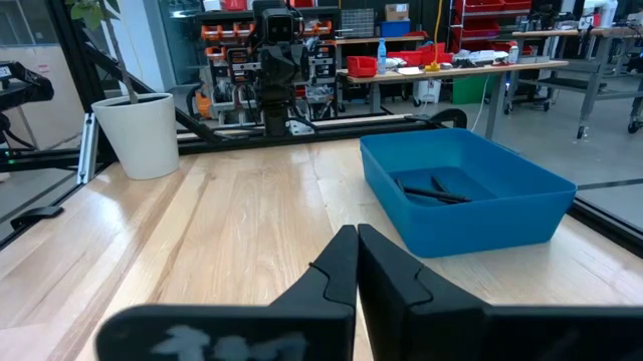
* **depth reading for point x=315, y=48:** 2.2m
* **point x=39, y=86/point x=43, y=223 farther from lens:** point x=39, y=86
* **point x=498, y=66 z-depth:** 2.5m
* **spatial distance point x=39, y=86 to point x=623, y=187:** 3.1m
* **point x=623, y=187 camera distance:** 2.2m
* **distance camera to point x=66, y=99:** 3.6m
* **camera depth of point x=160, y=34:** 4.9m
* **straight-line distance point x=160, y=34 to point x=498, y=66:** 4.7m
